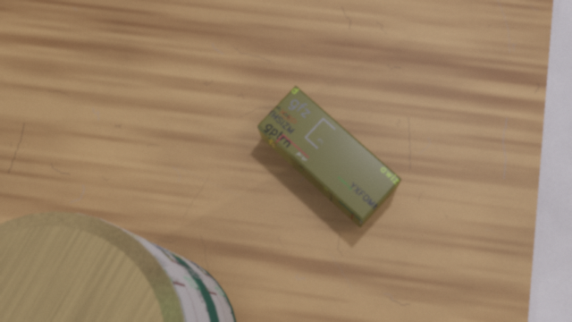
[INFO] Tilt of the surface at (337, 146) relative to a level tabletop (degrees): 0
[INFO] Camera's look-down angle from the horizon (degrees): 78
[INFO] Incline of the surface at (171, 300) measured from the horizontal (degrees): 45
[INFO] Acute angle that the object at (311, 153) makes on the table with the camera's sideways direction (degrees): 43
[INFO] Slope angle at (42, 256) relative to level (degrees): 0
